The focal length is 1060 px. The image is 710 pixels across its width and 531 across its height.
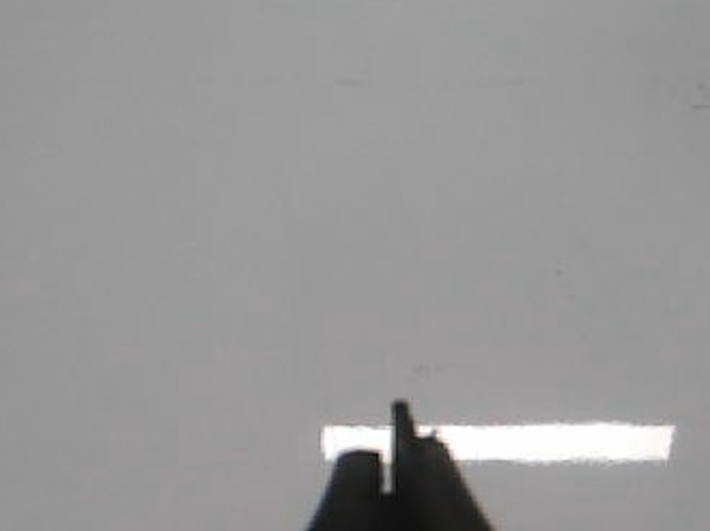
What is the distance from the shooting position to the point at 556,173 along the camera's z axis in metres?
0.352

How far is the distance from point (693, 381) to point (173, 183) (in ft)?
0.598

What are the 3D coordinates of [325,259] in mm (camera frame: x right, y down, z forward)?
(-10, -2, 351)

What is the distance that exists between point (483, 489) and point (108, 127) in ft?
0.569

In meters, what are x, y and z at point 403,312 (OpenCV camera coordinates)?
(0.016, 0.015, 0.346)

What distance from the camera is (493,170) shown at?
0.353 m

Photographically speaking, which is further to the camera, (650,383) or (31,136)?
(31,136)

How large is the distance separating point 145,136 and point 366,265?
88mm

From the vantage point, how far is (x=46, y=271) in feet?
1.166

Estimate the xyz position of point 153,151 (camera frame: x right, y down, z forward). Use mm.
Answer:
(-68, -39, 361)

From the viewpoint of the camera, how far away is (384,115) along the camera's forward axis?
359 mm

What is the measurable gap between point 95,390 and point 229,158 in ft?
0.289

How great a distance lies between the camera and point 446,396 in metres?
0.340

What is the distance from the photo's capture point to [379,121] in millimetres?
359

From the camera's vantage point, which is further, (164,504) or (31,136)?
(31,136)

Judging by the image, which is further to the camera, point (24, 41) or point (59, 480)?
point (24, 41)

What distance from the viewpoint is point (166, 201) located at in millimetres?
358

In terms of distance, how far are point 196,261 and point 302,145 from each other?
5.3 cm

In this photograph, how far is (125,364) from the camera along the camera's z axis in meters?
0.348

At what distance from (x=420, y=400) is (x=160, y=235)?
0.336 ft

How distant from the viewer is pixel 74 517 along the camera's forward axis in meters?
0.339
